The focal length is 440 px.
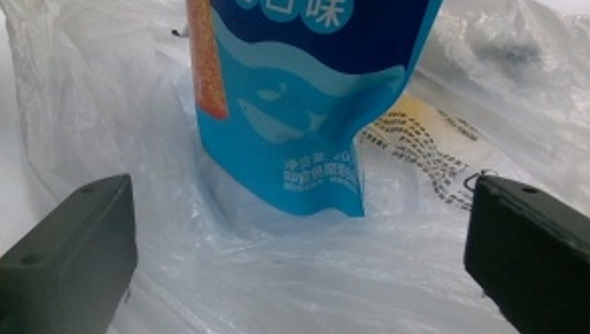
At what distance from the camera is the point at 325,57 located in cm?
14.1

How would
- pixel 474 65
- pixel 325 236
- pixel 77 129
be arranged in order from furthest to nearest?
pixel 474 65 → pixel 77 129 → pixel 325 236

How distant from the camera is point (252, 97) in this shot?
0.17 meters

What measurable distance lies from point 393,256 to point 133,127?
0.536 ft

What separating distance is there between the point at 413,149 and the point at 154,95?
0.16 m

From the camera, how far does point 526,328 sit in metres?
0.09

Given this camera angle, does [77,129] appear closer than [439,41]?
Yes

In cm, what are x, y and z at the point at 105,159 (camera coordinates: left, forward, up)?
(10.4, 23.4, 0.4)

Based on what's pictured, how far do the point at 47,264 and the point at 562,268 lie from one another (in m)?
0.08

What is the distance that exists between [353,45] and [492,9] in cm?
28.5

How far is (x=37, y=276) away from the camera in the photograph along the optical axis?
61mm

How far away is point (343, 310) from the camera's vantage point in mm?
167

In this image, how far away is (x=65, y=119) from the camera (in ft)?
0.86

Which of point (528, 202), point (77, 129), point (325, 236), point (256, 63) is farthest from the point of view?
point (77, 129)

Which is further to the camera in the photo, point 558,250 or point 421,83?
point 421,83

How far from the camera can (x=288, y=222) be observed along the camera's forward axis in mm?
199

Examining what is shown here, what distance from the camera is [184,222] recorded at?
0.20 metres

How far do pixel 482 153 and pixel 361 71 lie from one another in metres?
0.12

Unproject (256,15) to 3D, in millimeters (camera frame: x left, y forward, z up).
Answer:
(13, 145, 50)

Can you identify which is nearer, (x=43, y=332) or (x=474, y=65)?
(x=43, y=332)

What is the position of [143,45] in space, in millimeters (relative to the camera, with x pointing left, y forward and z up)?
(114, 322, 92)

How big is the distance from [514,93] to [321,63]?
181 mm

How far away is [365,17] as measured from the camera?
0.13m
